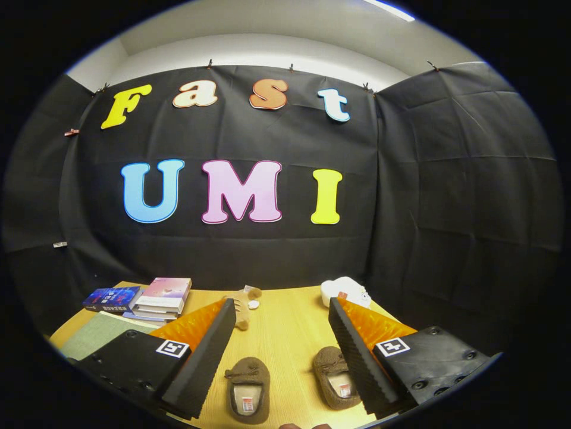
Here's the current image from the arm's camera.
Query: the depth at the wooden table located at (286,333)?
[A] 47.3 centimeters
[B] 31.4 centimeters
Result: A
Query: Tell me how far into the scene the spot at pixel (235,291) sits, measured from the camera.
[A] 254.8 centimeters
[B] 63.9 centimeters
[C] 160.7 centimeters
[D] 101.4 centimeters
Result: B
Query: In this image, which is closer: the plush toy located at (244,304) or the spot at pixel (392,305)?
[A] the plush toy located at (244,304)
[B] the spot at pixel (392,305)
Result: A
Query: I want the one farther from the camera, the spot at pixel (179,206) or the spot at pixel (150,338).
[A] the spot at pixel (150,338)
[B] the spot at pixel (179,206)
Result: B
